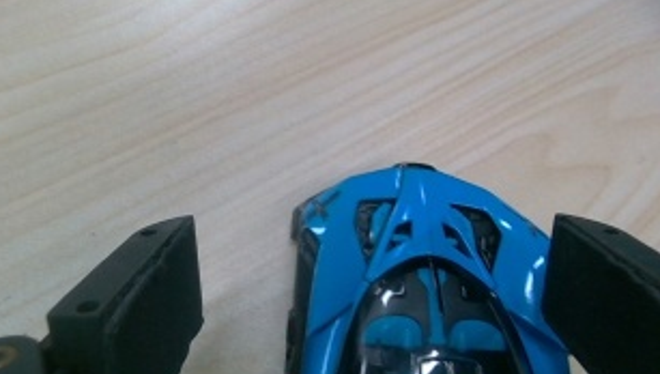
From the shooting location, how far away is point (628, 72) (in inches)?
7.24

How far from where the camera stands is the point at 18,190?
13.1 cm

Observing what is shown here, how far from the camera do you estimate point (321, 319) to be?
8.9cm

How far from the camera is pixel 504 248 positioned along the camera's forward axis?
99mm

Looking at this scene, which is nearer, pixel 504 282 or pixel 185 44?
pixel 504 282

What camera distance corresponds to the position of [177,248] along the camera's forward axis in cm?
8.5

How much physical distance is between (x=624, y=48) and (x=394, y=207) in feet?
0.467

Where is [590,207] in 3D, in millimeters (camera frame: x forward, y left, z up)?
(153, -86, -7)

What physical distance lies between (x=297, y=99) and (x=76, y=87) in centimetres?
7.0

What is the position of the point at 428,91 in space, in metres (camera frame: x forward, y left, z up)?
(0.166, -0.035, 0.033)

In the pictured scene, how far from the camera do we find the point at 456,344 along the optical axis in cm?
8.7

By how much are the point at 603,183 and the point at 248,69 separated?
12.6 centimetres

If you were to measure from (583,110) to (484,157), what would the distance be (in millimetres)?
47

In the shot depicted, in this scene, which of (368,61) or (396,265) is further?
(368,61)

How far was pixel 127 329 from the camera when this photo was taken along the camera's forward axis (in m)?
0.065

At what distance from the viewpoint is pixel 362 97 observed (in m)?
0.161

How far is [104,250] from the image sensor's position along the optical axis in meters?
0.127

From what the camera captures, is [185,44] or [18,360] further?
[185,44]

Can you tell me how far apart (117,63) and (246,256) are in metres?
0.079

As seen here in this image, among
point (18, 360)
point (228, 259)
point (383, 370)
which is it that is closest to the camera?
point (18, 360)

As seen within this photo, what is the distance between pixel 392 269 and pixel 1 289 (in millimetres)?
102

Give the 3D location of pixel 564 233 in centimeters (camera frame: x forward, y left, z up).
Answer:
(8.4, -4.3, -0.8)

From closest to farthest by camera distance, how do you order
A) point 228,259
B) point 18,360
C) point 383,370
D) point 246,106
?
point 18,360, point 383,370, point 228,259, point 246,106
